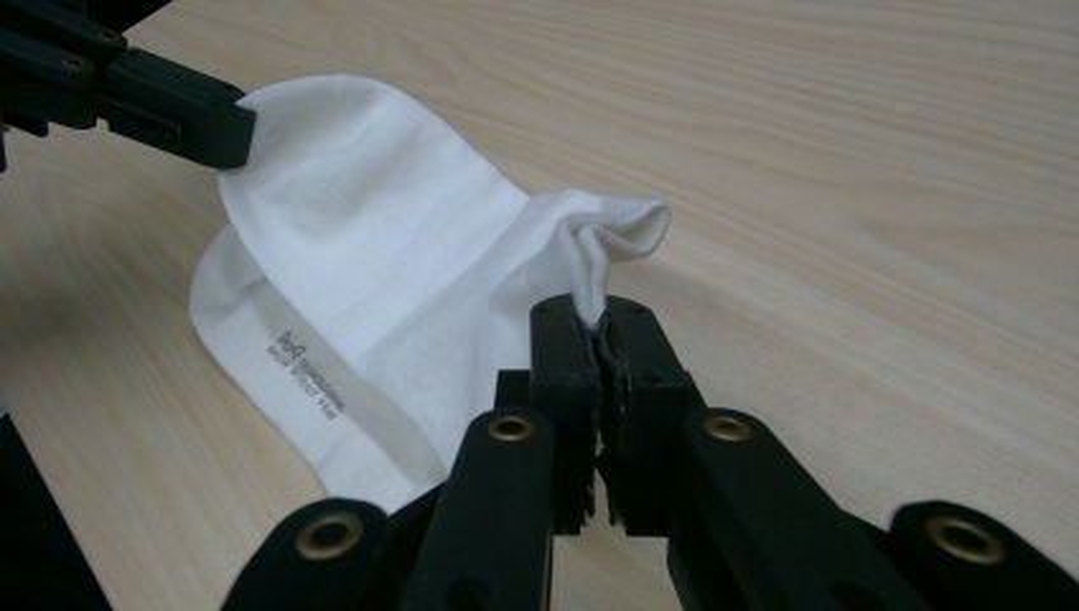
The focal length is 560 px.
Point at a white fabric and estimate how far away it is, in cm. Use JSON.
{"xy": [382, 260], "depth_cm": 17.8}
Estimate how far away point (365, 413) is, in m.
0.18
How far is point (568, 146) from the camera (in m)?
0.24
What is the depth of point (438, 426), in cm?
14.5
